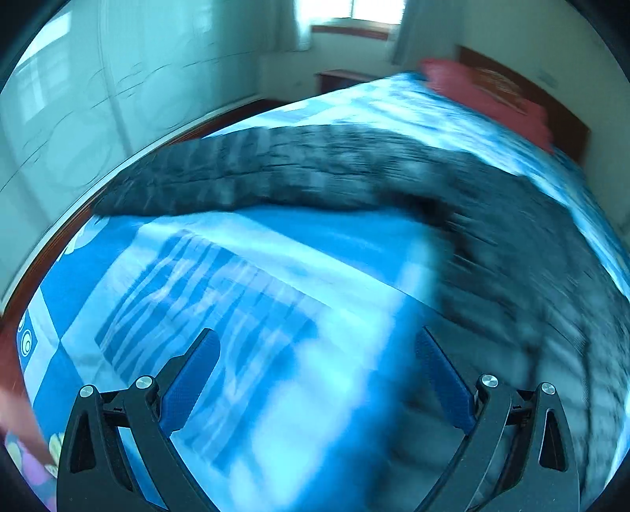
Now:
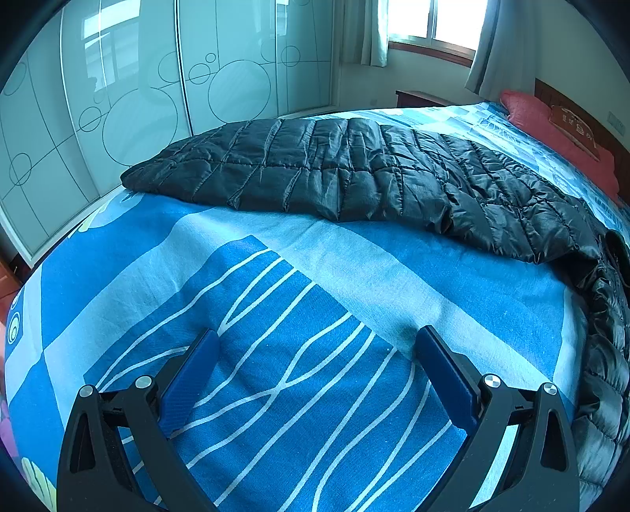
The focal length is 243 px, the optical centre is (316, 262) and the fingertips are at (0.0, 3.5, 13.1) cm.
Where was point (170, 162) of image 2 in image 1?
[123, 190]
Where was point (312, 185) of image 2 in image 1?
[216, 190]
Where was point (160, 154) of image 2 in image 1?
[112, 183]
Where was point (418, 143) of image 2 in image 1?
[298, 140]
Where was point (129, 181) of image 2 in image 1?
[97, 209]
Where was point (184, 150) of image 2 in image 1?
[131, 178]
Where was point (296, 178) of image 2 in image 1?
[208, 187]
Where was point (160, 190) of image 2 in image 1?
[121, 212]
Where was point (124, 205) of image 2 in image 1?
[96, 227]
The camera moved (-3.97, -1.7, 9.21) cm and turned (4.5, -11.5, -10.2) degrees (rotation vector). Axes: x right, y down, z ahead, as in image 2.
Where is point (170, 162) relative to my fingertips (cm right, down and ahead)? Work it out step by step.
Match in image 1: (123, 190)
Lens distortion: too large to triangulate
Depth: about 17.8 cm
Right of the camera: about -13.4 cm
Down from the camera: about -9.2 cm
Offset = (right, down, depth) - fingertips = (-13.4, -9.2, 17.8) - (0.0, 3.5, 13.1) = (-13.4, -12.7, 4.7) cm
Between the fingers? no
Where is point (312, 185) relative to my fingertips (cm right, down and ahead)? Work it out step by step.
Match in image 1: (216, 190)
Lens distortion: too large to triangulate
Depth: about 15.3 cm
Right of the camera: about -0.3 cm
Down from the camera: about -5.1 cm
Offset = (right, down, depth) - fingertips = (-0.3, -5.1, 15.3) - (0.0, 3.5, 13.1) = (-0.3, -8.6, 2.2) cm
Between the fingers? no
